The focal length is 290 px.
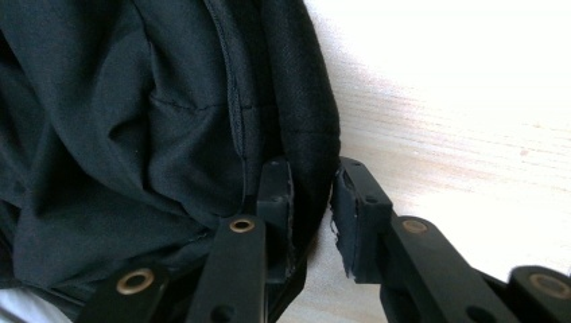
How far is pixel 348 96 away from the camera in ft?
0.45

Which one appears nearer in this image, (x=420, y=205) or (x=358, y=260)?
(x=358, y=260)

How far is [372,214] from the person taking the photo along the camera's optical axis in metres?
0.07

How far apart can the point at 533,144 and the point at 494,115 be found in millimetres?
19

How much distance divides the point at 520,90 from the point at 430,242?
9.6 centimetres

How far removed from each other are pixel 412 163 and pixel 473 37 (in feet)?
0.19

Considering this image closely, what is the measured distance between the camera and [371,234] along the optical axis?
75 millimetres

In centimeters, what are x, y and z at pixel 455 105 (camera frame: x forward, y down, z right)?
(12.6, -2.4, 7.4)

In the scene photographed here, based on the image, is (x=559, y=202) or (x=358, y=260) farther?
(x=559, y=202)

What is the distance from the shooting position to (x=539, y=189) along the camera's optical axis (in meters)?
0.12

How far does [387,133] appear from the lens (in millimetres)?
135

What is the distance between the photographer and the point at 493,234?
0.419ft

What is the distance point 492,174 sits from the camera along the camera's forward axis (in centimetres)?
12.5

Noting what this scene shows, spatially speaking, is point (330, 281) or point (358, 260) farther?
point (330, 281)

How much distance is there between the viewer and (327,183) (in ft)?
0.32

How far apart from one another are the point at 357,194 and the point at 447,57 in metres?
0.09

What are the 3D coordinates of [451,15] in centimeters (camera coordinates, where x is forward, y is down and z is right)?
(12.2, -6.1, 7.0)

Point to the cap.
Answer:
(169, 115)
